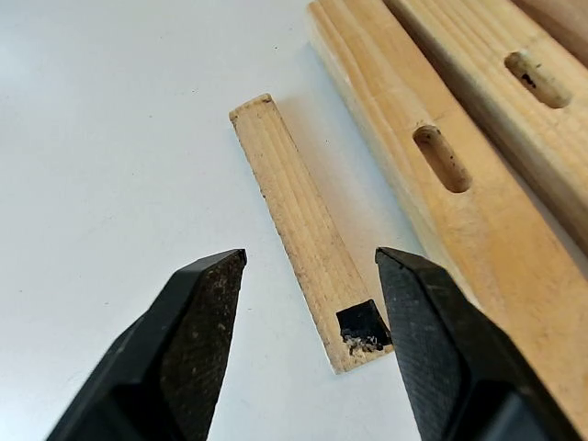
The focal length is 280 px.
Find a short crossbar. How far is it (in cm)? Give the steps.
Location: (292, 216)
Endpoints: (260, 97), (368, 360)
Size in the image = sqrt((368 - 260)^2 + (360 - 97)^2) = 284 px
Real size ≈ 14.1 cm
Depth = focal length * real size / size in the image = 280 * 14.1 / 284 = 13.9 cm
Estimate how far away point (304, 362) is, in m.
0.121
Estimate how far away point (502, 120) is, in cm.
12.6
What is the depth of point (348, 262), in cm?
12.3
